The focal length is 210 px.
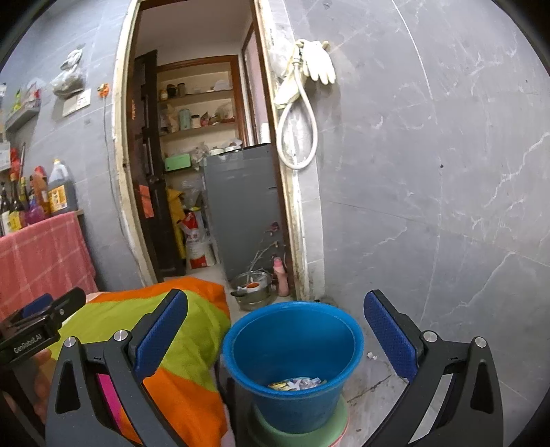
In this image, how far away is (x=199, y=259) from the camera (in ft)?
5.605

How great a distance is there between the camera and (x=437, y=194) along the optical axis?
0.372 metres

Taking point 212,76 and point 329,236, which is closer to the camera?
point 329,236

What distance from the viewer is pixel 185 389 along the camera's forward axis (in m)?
0.191

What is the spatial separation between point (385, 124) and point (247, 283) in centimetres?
103.2

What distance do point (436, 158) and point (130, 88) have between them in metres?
1.199

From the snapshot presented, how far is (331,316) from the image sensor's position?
42.9 cm

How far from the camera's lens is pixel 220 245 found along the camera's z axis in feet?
4.039

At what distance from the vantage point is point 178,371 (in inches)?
8.39

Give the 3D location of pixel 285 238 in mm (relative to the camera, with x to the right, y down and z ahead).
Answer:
(64, 48, 1054)

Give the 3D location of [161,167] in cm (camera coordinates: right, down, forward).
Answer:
(-89.5, -48.8, 147.7)

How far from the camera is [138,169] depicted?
1.349m

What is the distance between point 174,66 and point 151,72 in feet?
1.464

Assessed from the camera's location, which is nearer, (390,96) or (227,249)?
(390,96)

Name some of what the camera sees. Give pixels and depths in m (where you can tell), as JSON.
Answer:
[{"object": "tiled wall", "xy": [447, 172], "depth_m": 0.329}, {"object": "glass pot", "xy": [253, 287]}, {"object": "grey cabinet", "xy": [241, 206], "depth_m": 1.228}]

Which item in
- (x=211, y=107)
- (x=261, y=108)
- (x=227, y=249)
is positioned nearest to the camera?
(x=227, y=249)

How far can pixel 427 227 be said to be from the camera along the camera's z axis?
41.9cm

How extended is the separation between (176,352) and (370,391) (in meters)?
0.667
